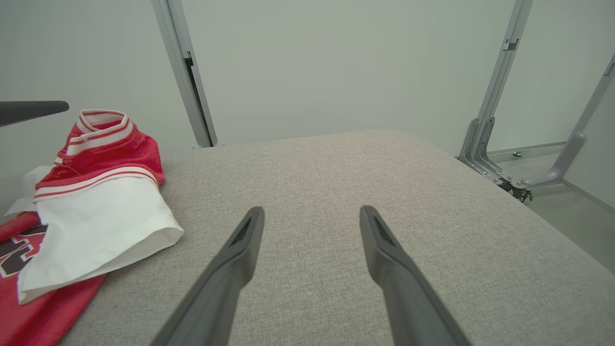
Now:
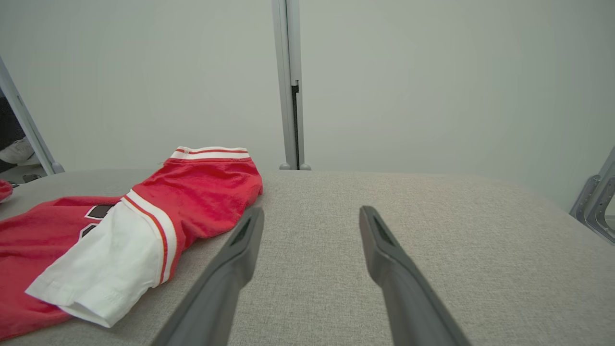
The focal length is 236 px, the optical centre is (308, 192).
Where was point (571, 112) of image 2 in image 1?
[448, 65]
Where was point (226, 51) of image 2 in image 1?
[95, 23]
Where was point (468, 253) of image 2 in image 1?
[352, 194]
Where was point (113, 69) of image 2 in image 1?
out of view
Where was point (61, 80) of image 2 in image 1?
out of view
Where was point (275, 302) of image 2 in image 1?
[161, 278]
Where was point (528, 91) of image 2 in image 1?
[411, 49]
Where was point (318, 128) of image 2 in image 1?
[224, 103]
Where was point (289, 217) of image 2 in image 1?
[183, 194]
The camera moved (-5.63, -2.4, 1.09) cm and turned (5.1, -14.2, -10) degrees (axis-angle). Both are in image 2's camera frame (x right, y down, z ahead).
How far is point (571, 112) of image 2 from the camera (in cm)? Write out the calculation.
In image 1: (448, 65)
Lens distortion: too large to triangulate
Depth ≈ 63.6 cm
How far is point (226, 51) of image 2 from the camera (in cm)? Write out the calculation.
In image 1: (95, 23)
Lens distortion: too large to triangulate
Depth ≈ 67.0 cm
